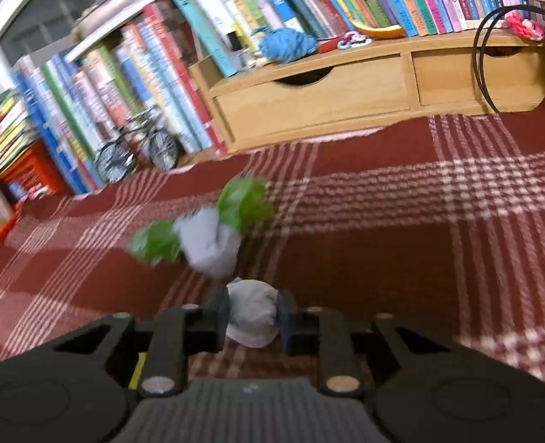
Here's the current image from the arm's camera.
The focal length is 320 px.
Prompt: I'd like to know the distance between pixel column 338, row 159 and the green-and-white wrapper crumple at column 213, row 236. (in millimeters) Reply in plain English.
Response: distance from pixel column 338, row 159 to the green-and-white wrapper crumple at column 213, row 236 is roughly 148 mm

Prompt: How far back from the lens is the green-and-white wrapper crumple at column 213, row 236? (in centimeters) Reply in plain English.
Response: The estimated depth of the green-and-white wrapper crumple at column 213, row 236 from the camera is 20.3 cm.

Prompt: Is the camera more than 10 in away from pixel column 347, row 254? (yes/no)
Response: no

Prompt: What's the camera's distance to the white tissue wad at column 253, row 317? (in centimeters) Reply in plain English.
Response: The z-distance from the camera to the white tissue wad at column 253, row 317 is 12.1 cm.

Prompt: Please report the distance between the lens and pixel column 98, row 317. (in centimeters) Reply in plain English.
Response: The z-distance from the camera to pixel column 98, row 317 is 23.0 cm.

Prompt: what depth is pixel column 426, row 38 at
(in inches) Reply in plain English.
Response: Looking through the camera, pixel column 426, row 38 is about 10.6 in away.

